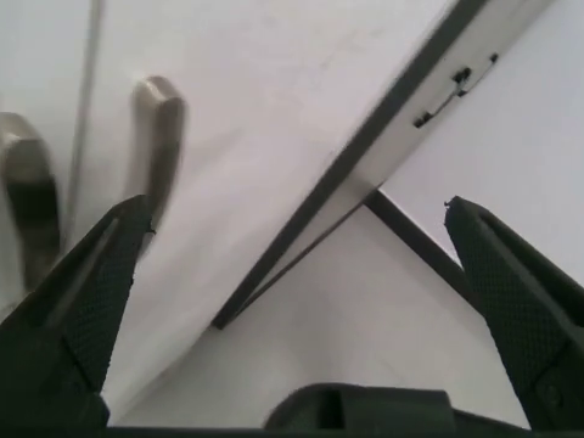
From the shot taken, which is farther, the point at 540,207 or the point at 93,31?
the point at 540,207

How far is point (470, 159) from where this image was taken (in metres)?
1.236

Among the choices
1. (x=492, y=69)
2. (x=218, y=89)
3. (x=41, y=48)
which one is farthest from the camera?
(x=492, y=69)

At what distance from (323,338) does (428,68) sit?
0.774 m

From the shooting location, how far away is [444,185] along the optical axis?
1.307 metres

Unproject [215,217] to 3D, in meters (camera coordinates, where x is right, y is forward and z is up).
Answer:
(-0.057, 0.290, 0.001)

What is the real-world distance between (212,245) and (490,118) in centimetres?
108.6

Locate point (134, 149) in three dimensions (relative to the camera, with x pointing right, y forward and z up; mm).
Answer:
(-64, 157, 28)

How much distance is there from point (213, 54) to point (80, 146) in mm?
67

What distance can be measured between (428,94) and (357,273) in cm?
75.5

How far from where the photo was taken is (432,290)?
1445 millimetres

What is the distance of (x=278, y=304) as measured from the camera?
1.040 metres

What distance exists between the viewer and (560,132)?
1087 mm

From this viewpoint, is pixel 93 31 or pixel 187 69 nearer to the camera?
pixel 93 31

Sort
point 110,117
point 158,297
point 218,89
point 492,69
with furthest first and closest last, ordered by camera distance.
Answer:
1. point 492,69
2. point 158,297
3. point 218,89
4. point 110,117

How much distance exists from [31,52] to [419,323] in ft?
4.444

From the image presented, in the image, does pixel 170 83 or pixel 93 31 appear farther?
pixel 170 83

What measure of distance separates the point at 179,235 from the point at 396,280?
3.947ft

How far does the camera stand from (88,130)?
0.130 meters

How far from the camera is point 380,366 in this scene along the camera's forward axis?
1.117m

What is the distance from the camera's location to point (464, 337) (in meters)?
1.390

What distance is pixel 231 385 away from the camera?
0.865 m

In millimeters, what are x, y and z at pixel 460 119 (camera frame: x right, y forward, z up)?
(495, 1201, 293)
